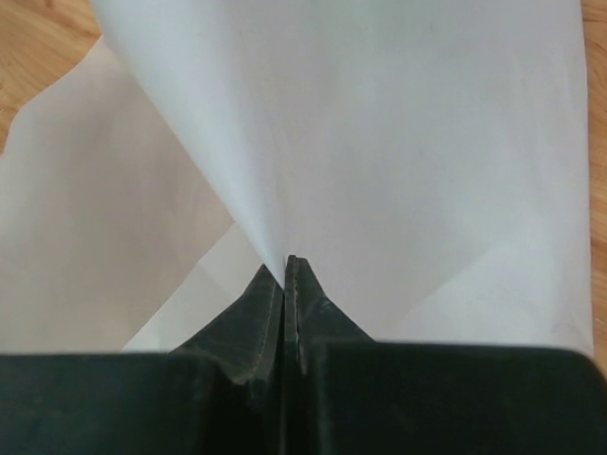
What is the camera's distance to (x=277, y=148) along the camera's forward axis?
0.270m

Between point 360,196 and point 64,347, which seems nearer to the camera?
point 360,196

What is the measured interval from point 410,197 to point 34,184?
0.858ft

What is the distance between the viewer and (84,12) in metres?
0.350

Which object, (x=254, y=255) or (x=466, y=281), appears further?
(x=254, y=255)

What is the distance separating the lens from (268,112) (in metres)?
0.271

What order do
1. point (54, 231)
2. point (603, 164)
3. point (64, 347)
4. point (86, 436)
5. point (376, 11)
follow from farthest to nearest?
point (54, 231)
point (64, 347)
point (376, 11)
point (603, 164)
point (86, 436)

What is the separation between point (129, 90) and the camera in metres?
0.323

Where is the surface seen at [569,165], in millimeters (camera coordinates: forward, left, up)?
(237, -132, 31)

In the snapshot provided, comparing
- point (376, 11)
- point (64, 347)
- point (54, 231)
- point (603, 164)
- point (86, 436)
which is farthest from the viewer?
point (54, 231)

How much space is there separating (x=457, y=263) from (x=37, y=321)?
10.40 inches

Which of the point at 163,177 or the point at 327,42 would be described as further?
the point at 163,177

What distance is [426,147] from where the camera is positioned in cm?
25.6

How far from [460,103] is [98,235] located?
0.776ft

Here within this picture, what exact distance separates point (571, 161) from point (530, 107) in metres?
0.034

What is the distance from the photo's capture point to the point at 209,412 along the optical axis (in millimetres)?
35

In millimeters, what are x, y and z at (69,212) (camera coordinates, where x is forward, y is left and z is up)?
(315, 160, 10)

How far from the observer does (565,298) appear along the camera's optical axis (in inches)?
8.95

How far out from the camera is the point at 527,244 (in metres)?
0.235

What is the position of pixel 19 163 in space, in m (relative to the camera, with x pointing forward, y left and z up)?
(0.337, 0.210, 0.047)

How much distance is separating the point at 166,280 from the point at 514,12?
0.250 m

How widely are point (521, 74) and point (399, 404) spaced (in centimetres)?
26.0

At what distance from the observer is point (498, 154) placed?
0.245m
